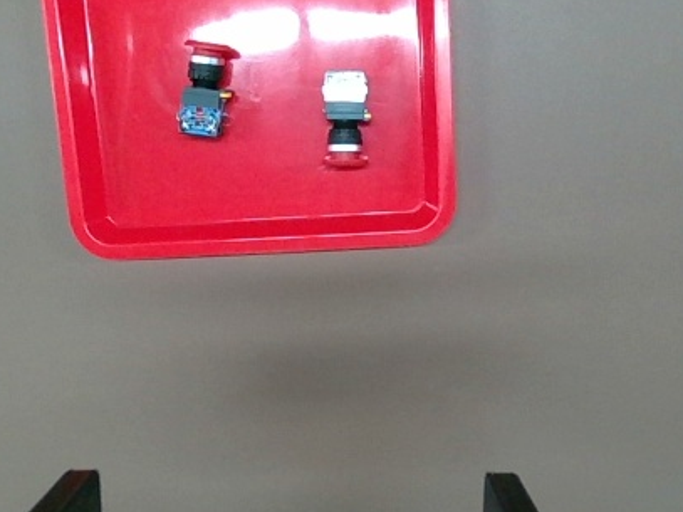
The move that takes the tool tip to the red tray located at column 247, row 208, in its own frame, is 6.9 cm left, 5.4 cm up and 42.1 cm forward.
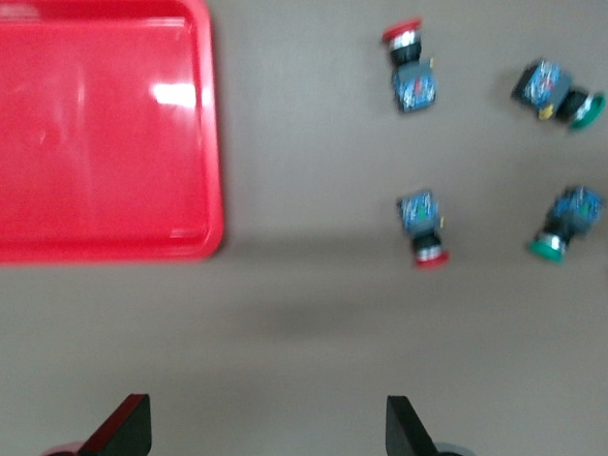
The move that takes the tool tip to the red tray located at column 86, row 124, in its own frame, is 20.7 cm left, 17.3 cm up and 26.5 cm forward.
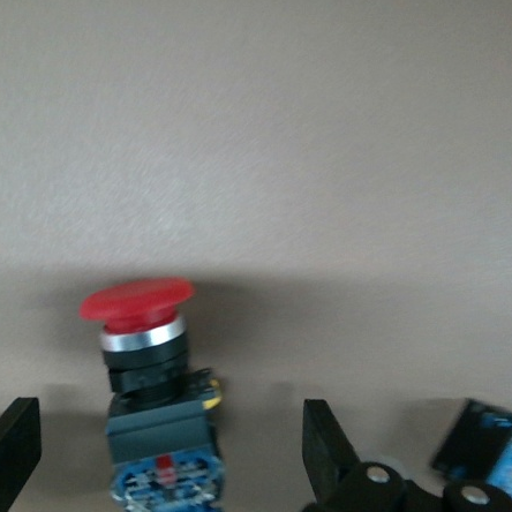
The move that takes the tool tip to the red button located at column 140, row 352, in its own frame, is 0.9 cm left, 2.9 cm up and 2.1 cm back.
